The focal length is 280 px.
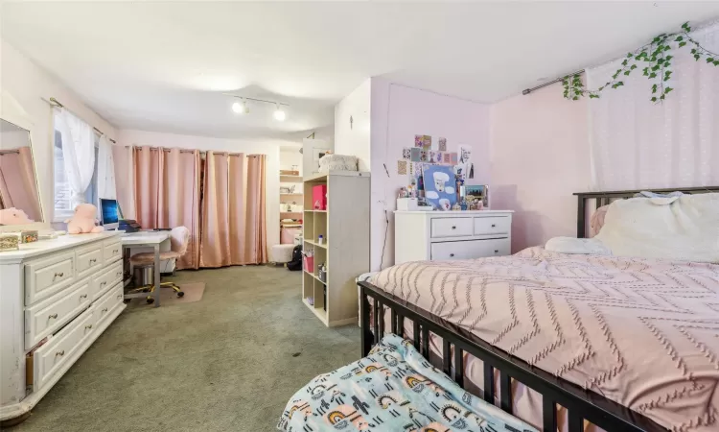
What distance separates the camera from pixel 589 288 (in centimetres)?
96

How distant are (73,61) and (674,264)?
4267mm

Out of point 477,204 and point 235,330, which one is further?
point 477,204

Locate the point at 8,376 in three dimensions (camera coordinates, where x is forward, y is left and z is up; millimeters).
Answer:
(1336, 1697, -776)

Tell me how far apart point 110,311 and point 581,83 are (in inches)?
179

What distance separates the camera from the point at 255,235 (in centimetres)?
507

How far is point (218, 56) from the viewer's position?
2.20 metres

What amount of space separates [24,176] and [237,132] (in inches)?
105

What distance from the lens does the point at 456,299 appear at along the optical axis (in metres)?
1.04

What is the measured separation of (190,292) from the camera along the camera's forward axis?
11.2 ft

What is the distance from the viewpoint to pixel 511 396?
85 centimetres

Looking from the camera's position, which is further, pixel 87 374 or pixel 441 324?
pixel 87 374

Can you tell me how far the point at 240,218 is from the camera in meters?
4.96

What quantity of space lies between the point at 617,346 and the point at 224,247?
5165mm

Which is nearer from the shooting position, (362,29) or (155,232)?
(362,29)

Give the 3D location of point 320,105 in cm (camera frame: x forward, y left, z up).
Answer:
(324, 46, 130)

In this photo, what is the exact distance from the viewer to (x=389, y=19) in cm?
177

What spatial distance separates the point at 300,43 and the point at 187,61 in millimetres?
1024

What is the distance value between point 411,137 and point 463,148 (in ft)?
2.26

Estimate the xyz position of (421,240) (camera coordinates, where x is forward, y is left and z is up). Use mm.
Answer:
(2246, -502, -199)

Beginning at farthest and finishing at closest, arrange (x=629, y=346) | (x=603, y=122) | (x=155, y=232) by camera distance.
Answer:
(x=155, y=232), (x=603, y=122), (x=629, y=346)

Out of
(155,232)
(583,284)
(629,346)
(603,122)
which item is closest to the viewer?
(629,346)

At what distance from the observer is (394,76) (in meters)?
2.54
